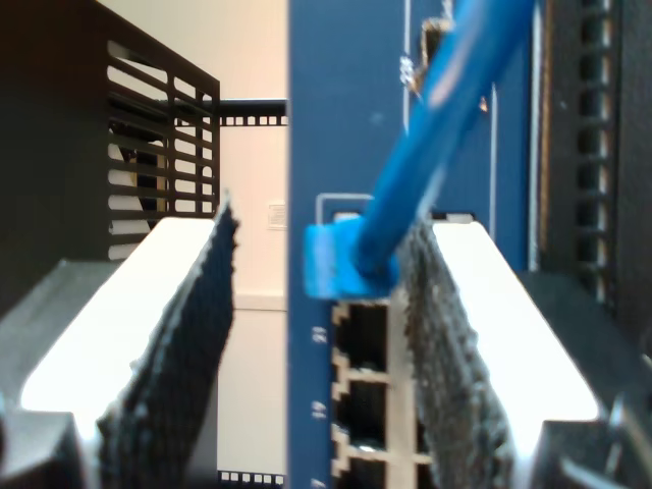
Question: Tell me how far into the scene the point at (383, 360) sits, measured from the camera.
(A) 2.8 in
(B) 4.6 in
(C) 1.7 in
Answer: (B)

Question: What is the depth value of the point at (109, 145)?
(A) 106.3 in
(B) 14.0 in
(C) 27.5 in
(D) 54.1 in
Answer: (B)

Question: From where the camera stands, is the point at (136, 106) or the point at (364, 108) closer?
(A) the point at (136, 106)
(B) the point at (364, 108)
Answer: (B)

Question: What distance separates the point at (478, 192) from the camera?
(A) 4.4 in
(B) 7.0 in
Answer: (A)

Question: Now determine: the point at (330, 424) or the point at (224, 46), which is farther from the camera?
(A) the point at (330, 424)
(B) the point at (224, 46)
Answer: (B)

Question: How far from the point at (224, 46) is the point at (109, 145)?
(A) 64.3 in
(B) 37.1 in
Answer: (A)

